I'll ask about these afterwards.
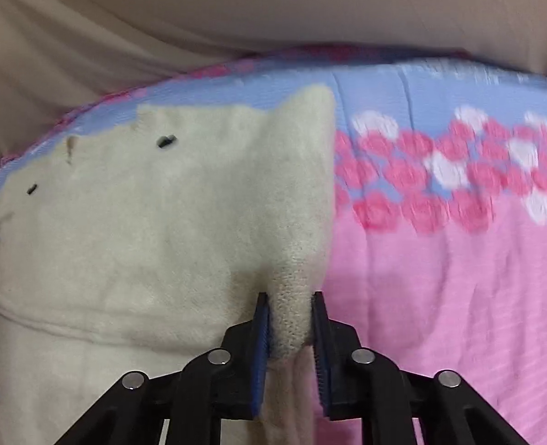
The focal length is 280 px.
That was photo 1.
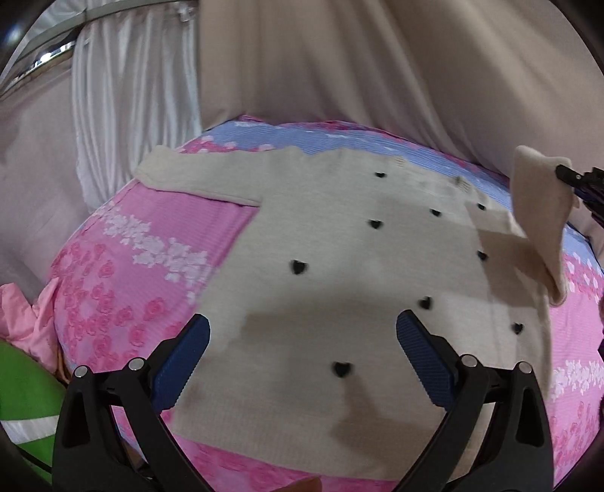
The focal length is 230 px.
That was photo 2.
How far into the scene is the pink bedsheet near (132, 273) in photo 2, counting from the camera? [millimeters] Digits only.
280
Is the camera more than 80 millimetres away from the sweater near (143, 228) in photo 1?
yes
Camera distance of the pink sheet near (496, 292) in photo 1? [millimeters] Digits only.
115
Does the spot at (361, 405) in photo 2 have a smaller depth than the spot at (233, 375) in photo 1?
no
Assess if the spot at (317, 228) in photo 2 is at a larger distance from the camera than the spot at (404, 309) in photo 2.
yes
